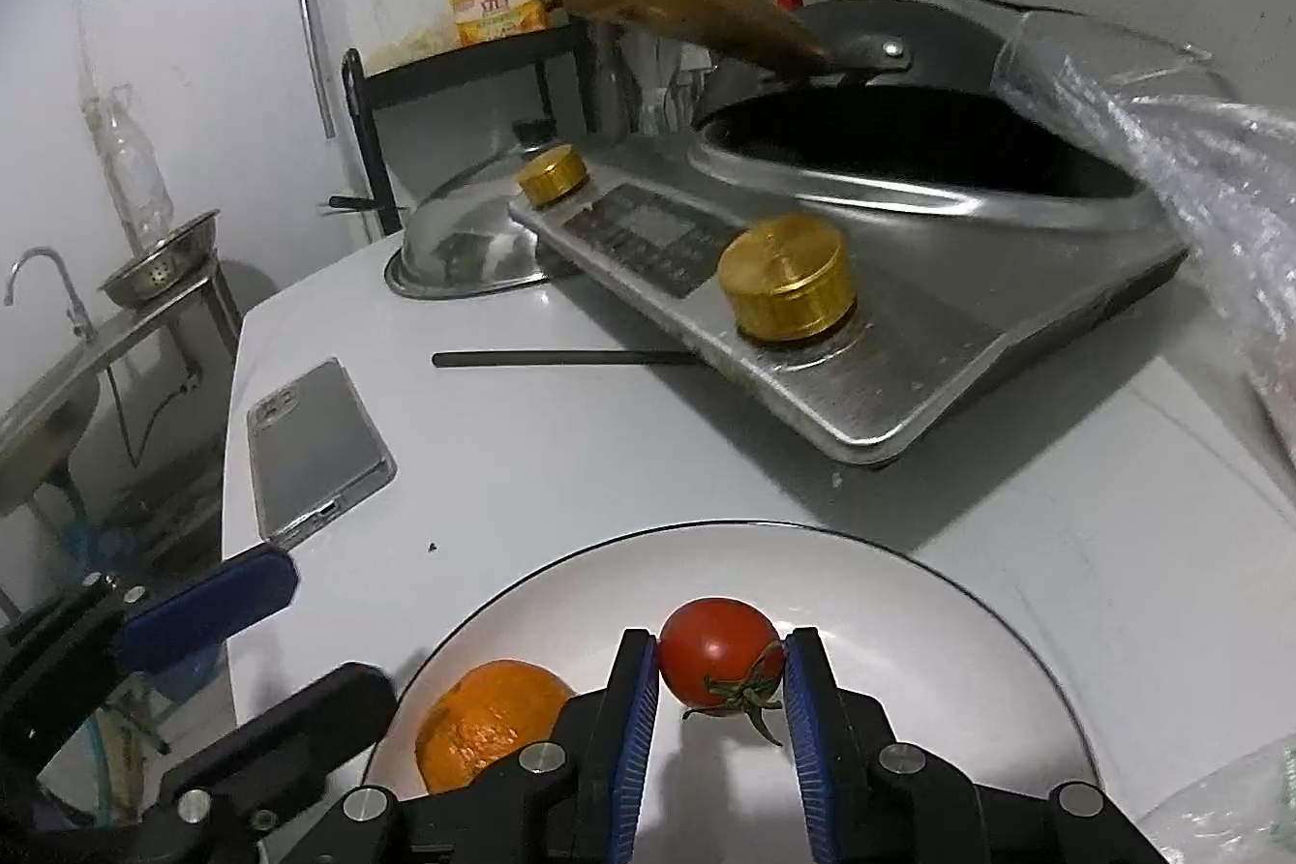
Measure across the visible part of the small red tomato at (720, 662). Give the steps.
Physical size ≈ 2.5 cm
Opposite edges: (716, 715), (725, 598)
Size in pixels = √((725 - 716)² + (715 - 598)²) = 117 px
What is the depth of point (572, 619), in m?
0.165
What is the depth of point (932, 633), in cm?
14.6
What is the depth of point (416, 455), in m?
0.263
